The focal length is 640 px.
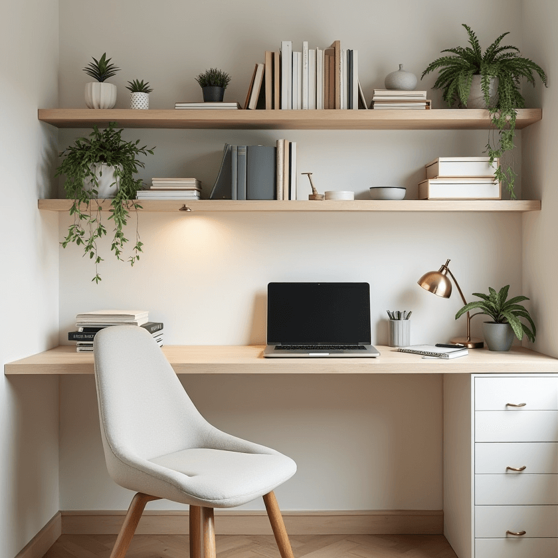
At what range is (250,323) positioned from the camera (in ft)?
9.56

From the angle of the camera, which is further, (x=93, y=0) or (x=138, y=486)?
(x=93, y=0)

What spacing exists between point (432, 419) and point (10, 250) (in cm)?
193

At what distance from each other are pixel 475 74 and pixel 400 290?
38.7 inches

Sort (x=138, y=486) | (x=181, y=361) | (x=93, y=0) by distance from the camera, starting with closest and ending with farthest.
(x=138, y=486)
(x=181, y=361)
(x=93, y=0)

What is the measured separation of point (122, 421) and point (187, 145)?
4.26ft

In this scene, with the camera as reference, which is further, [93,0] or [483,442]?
[93,0]

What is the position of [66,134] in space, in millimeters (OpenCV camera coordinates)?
(-960, -653, 2907)

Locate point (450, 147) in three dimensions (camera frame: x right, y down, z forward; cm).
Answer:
(78, -59, 289)

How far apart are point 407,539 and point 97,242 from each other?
1.92m

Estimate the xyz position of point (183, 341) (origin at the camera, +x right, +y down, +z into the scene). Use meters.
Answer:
(-0.43, 0.28, 2.92)

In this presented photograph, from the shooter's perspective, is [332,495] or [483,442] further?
[332,495]

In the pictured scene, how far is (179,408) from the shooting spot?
8.06ft

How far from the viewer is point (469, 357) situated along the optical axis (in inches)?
100

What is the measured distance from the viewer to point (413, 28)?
2881 millimetres

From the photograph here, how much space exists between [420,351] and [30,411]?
1.59 m

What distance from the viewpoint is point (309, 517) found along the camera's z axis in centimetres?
289

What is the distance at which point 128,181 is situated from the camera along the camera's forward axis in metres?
2.66

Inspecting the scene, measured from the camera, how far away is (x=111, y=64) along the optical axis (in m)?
2.91

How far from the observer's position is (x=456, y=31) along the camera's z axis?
2880 millimetres

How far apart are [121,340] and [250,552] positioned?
3.58 ft

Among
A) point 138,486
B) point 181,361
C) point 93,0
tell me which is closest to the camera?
point 138,486
